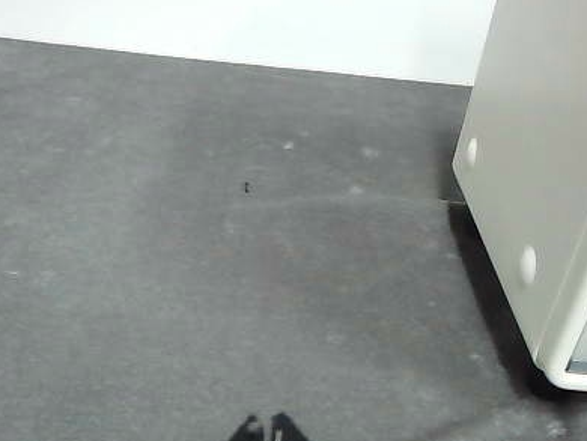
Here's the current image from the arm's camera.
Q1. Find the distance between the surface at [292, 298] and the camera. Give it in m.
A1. 0.355 m

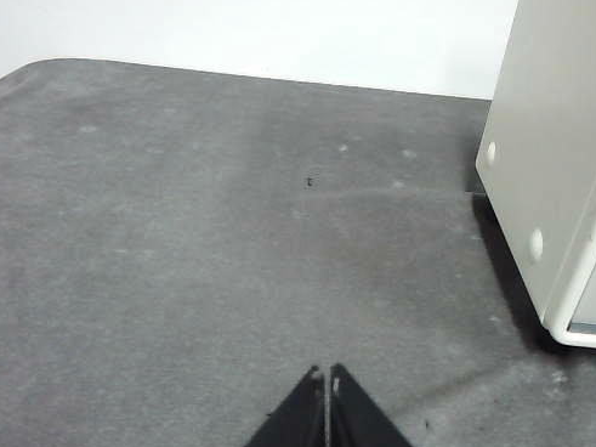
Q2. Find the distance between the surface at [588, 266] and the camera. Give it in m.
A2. 0.244 m

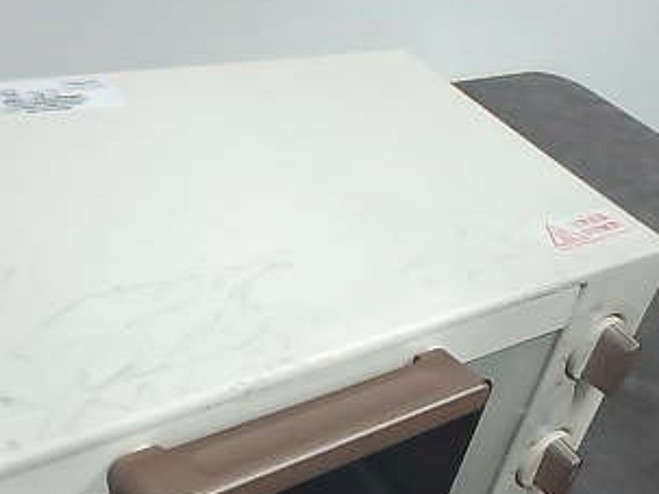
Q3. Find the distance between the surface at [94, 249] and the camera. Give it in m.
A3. 0.353 m

